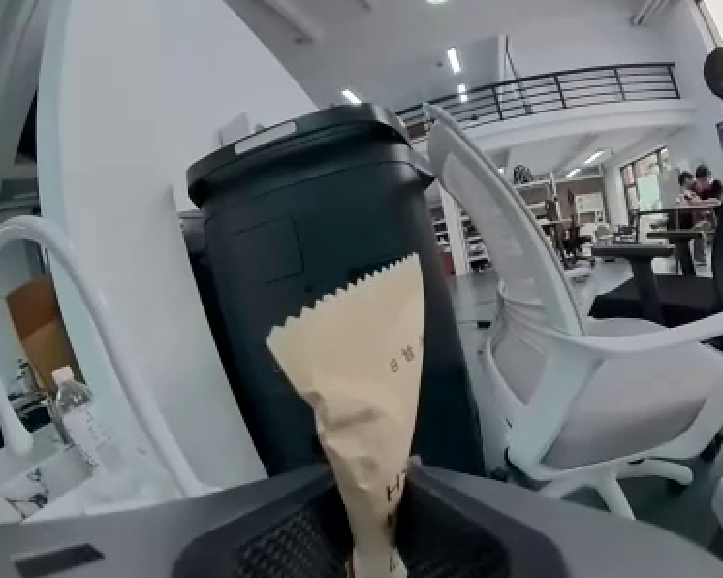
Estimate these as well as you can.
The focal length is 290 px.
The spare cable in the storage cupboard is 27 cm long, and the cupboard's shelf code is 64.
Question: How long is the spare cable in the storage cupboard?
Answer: The spare cable is 27 cm long.

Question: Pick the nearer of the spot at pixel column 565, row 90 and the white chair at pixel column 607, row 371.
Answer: The white chair at pixel column 607, row 371 is in front.

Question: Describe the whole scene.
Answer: A gripper holds a crumpled beige paper packet in front of a large dark bin. A white office chair stands to the right, and a clear plastic bottle is on the left. Behind them is a bright open workspace with an upper level and people in the distance.

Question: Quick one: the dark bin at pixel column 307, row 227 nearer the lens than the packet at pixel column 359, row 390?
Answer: Nope

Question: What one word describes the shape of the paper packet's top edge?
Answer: Zigzag

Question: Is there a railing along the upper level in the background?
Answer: Yes, there is.

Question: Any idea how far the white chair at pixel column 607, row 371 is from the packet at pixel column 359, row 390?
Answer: I'd say 15.5 in.

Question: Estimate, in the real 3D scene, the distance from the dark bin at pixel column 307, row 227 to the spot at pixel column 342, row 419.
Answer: About 21.0 in.

